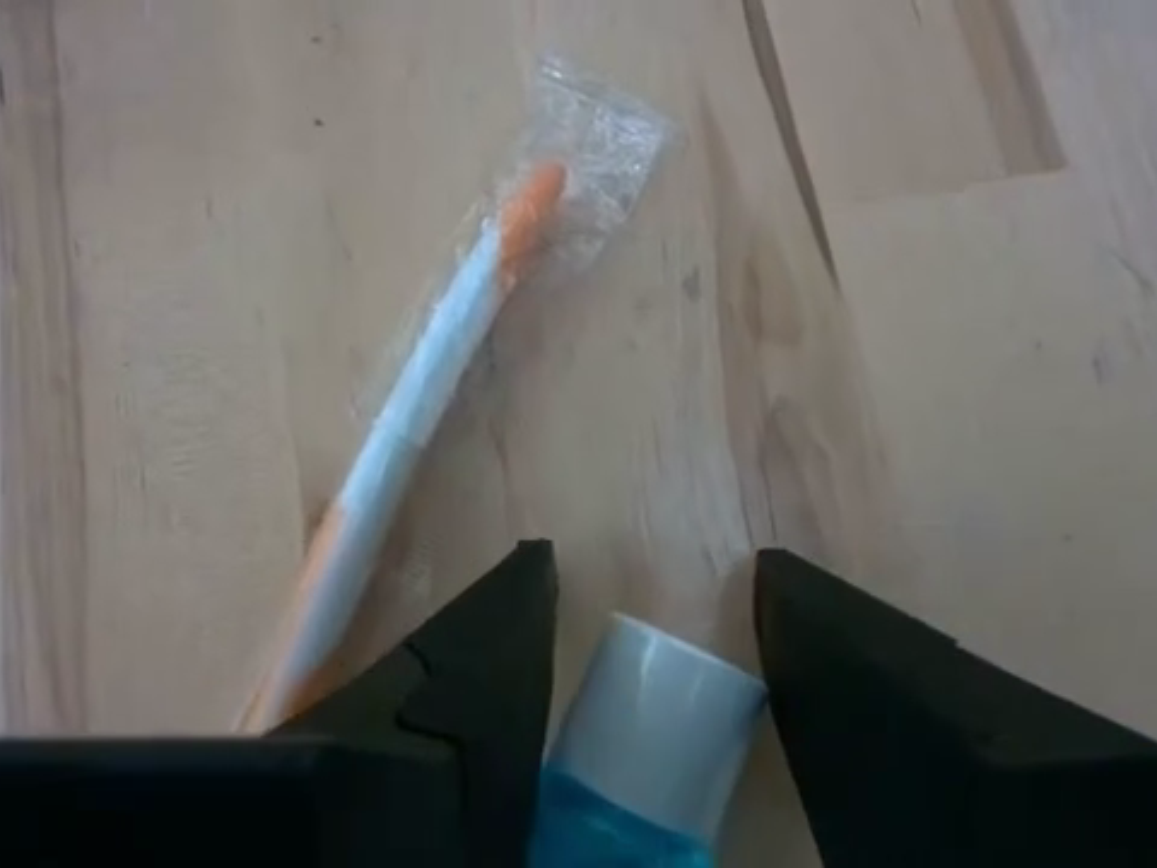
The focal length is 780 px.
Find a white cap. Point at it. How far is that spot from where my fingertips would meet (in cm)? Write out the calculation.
Where the fingertips would meet: at (657, 578), depth ≈ 11.0 cm
White cap: at (656, 731), depth ≈ 10.1 cm
Forward = object depth - fingertip depth = 10.1 - 11.0 = -0.9 cm
Right of the fingertips ≈ -0.1 cm
Down from the fingertips ≈ 1.8 cm
Distance = √(forward² + right² + down²) = √((-0.9)² + (-0.1)² + 1.8²) = 2.0 cm
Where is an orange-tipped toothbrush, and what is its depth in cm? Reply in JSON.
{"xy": [355, 522], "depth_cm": 10.7}
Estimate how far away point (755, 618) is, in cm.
10.8
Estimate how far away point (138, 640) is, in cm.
10.9
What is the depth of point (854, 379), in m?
0.12
